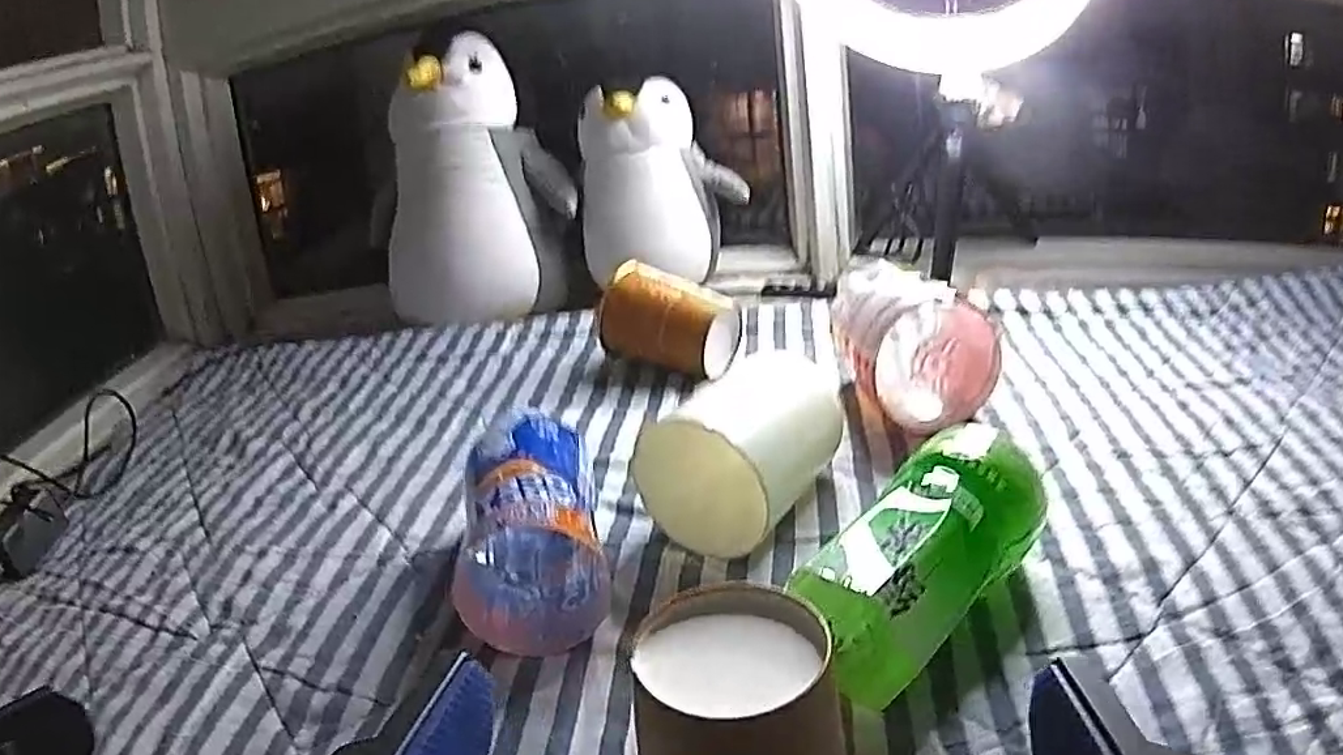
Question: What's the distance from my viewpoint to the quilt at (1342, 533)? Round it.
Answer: 34 centimeters

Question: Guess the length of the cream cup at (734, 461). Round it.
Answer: 12 centimeters

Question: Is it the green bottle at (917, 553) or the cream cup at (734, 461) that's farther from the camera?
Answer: The cream cup

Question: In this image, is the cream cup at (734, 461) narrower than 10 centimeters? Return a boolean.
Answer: True

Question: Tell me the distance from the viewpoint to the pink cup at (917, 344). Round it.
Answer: 45 centimeters

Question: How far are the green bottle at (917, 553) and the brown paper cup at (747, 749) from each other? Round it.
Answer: 12 centimeters

